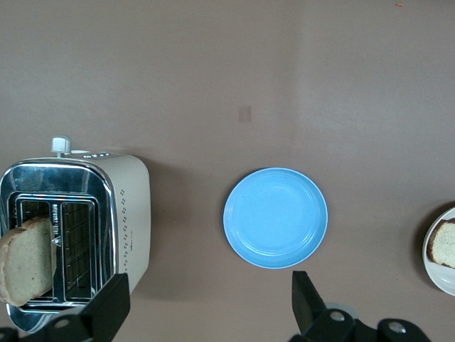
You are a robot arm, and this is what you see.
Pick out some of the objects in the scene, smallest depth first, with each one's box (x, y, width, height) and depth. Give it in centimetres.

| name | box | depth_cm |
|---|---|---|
| bread slice | [0, 217, 56, 89] | 35.1 |
| silver and white toaster | [0, 135, 151, 198] | 35.7 |
| blue plate | [223, 167, 105, 102] | 54.0 |

